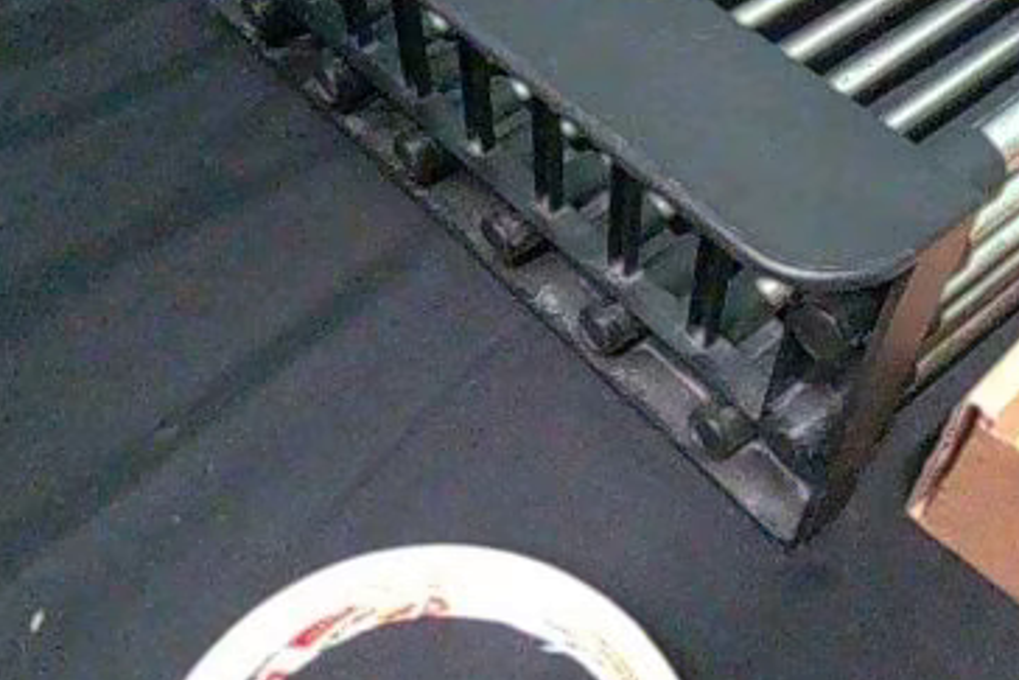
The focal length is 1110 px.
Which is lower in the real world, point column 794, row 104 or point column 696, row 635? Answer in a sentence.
Point column 696, row 635 is lower.

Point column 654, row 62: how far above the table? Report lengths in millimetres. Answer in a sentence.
Its height is 88 mm.

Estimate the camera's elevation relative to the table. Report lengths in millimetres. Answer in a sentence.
The camera is at 187 mm.

